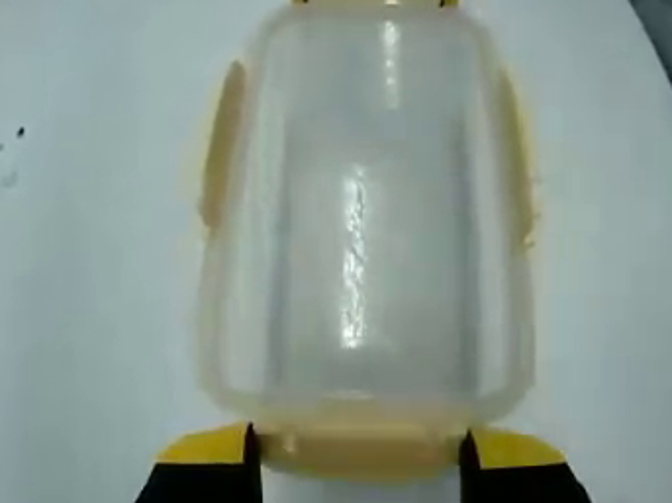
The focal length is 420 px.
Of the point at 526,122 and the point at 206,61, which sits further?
the point at 206,61

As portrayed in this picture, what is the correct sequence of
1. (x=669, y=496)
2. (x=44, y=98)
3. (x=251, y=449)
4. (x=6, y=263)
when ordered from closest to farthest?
1. (x=251, y=449)
2. (x=669, y=496)
3. (x=6, y=263)
4. (x=44, y=98)

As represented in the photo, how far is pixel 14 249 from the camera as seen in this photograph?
0.885 feet

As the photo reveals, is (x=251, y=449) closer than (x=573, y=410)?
Yes

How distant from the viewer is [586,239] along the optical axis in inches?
8.70

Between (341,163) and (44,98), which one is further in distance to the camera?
(44,98)

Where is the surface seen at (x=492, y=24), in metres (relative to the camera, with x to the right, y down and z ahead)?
(0.122, -0.178, 0.276)

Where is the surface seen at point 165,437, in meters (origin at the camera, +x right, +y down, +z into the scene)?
(-0.103, 0.112, 0.217)

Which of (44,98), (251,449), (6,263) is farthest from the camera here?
(44,98)

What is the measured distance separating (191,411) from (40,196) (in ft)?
0.72

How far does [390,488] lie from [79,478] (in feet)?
0.68

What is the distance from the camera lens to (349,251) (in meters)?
0.19

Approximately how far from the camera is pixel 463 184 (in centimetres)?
19.8

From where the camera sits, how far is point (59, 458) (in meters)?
0.22

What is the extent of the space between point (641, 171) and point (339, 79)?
8.43 inches

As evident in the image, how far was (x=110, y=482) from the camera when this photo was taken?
211 mm

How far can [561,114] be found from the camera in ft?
0.81

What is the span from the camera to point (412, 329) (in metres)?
0.18

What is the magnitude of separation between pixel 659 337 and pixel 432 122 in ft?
0.64

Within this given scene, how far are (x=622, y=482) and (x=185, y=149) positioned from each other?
357 millimetres

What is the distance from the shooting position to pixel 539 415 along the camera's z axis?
7.74 inches

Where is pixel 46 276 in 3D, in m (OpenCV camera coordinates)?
(-0.218, 0.022, 0.258)

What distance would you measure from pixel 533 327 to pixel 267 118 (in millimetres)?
189
